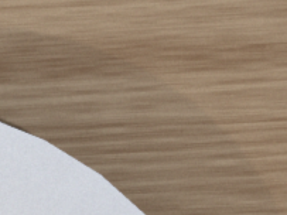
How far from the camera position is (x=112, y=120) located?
0.222 metres

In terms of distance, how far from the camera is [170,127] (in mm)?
227

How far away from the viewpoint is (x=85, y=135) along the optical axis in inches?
8.74

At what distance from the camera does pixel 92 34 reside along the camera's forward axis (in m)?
0.212

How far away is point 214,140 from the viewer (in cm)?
23.1

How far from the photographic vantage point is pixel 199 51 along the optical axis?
0.220 metres

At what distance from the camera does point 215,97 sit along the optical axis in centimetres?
22.6
